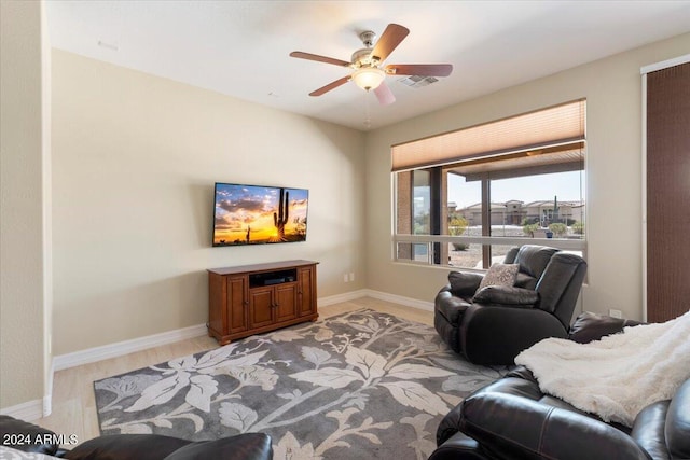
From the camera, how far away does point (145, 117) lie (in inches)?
133

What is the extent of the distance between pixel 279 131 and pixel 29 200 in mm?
2890

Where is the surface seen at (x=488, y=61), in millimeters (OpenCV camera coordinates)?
(1449, -1693, 3201)

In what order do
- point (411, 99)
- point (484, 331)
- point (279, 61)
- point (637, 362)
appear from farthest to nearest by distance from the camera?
point (411, 99), point (279, 61), point (484, 331), point (637, 362)

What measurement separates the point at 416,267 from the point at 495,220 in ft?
4.26

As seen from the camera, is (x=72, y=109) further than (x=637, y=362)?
Yes

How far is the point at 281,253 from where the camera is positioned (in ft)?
14.7

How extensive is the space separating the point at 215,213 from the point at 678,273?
4572 millimetres

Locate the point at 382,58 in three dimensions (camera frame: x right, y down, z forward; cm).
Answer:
(28, -131, 243)

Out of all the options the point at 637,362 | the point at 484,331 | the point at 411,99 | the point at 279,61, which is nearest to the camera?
the point at 637,362

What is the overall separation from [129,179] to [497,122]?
14.0 feet

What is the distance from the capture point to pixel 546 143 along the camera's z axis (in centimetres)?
360

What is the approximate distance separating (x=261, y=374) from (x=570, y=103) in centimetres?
413

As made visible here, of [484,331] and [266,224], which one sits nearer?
[484,331]

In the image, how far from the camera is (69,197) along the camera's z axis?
2.97 meters

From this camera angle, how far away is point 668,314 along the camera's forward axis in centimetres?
281

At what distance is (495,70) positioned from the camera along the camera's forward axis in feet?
11.1

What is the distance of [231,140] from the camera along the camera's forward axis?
3986 millimetres

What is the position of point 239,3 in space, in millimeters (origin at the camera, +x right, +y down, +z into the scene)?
(-768, -1653, 2322)

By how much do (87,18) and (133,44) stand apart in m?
0.36

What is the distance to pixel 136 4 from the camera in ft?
7.65

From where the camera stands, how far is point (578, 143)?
344cm

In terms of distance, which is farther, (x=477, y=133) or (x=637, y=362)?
(x=477, y=133)
